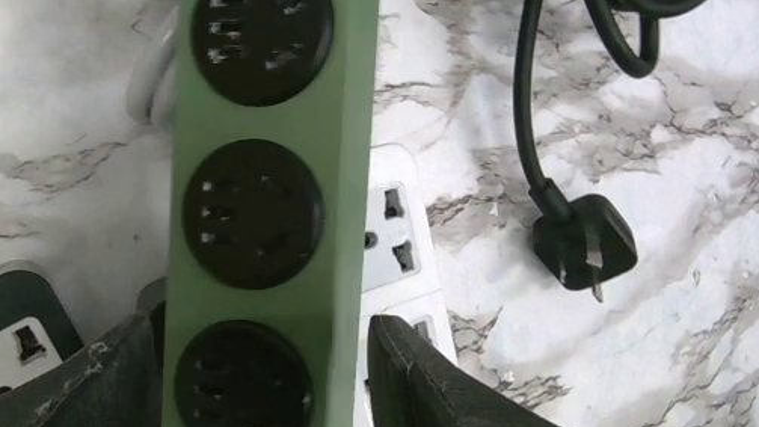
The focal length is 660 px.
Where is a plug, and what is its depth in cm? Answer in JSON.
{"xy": [584, 243], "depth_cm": 27.0}
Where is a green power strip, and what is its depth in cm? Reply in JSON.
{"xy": [278, 24], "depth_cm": 13.0}
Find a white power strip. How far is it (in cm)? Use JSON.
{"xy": [399, 270], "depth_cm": 23.1}
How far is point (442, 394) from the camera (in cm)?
9.6
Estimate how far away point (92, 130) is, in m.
0.219
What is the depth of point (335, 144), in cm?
13.2
